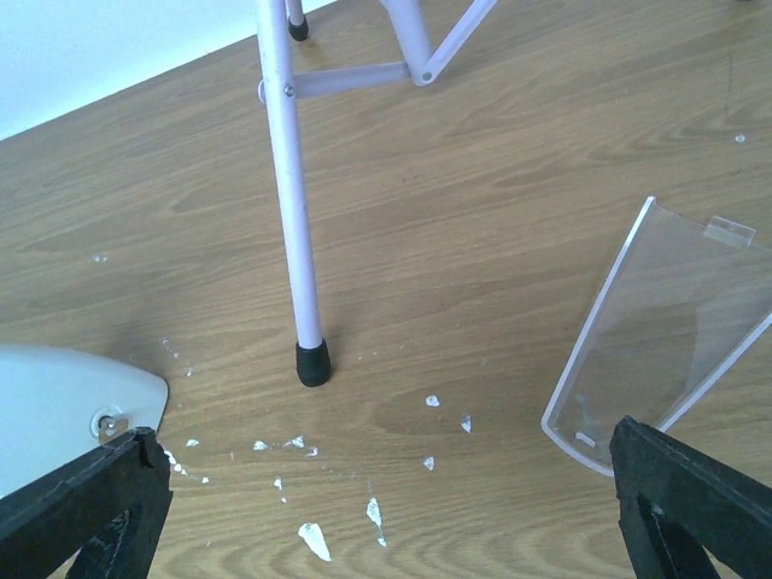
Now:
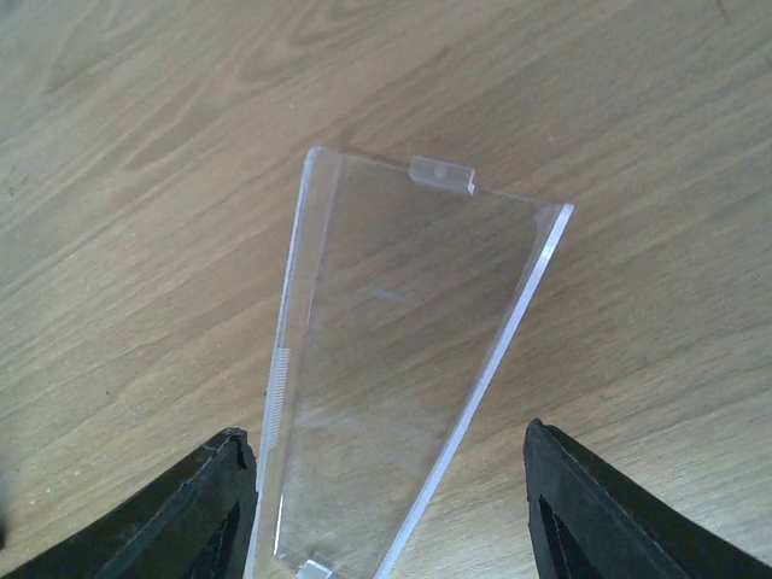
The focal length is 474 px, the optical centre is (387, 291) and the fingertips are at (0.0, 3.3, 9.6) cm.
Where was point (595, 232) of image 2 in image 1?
out of view
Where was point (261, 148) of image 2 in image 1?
[596, 194]
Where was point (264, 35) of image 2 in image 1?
[611, 139]
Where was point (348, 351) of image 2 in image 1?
[636, 315]
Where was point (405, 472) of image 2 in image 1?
[665, 395]
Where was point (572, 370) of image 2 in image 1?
out of view
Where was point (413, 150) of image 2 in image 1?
[706, 216]
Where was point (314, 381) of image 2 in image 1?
[608, 327]
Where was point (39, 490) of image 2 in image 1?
[367, 351]
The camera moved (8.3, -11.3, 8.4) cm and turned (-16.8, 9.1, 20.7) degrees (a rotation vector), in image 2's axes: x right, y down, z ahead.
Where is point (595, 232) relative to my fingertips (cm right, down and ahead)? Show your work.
In image 1: out of view, so can't triangulate
Estimated depth ~ 13.3 cm
Right of the camera = (x - centre x) * depth / focal length = (595 - 387) * 13.3 / 474 = 5.8 cm
Down from the camera = (y - centre y) * depth / focal length = (232 - 291) * 13.3 / 474 = -1.7 cm
From the fingertips = (right, down, depth) - fingertips = (5.8, -1.7, 13.3) - (0.0, 3.3, 9.6) = (5.8, -5.0, 3.7) cm
Is that point where the fingertips would close? no
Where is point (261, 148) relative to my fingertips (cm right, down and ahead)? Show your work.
In image 1: (596, 194)
Lens distortion: small
With the camera's turn undone = (596, 194) rotated by (16.8, -9.1, -20.7) degrees = (457, -16)
Shift in x = 457 - 261 = 196 px
Pixels from centre = 457 - 387 = 70 px
Depth = (focal length * move right - pixels from centre * move ahead) / shift = (474 * 8.3 - 70 * 8.4) / 196 = (3934.2 - 588) / 196 = 3346.2 / 196 = 17.1 cm
Right of the camera = (x - centre x) * depth / focal length = (261 - 387) * 17.1 / 474 = -4.5 cm
Down from the camera = (y - centre y) * depth / focal length = (148 - 291) * 17.1 / 474 = -5.2 cm
From the fingertips = (right, down, depth) - fingertips = (-4.5, -5.2, 17.1) - (0.0, 3.3, 9.6) = (-4.5, -8.5, 7.5) cm
Is that point where the fingertips would close? no
